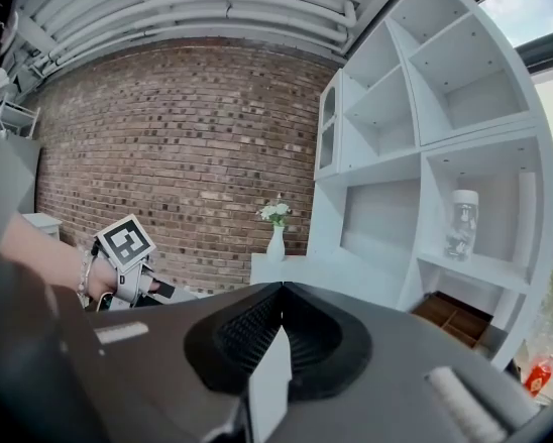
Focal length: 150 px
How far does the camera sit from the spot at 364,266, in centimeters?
79.5 centimeters
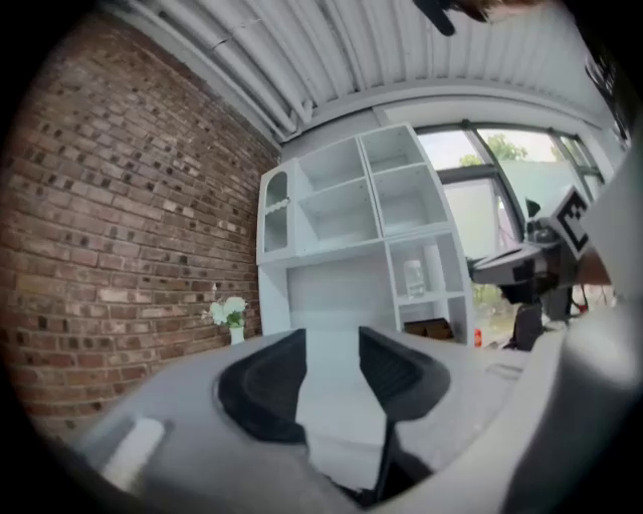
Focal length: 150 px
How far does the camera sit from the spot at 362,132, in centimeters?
106.4 centimeters
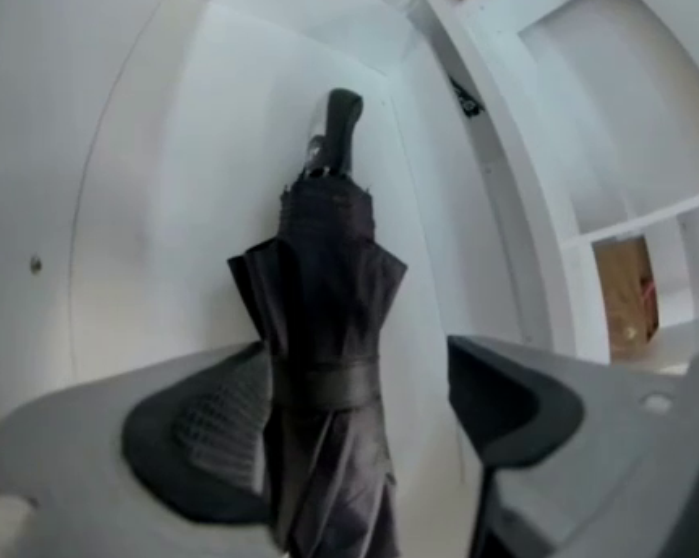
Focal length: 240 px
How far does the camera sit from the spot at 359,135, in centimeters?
21.7 centimeters
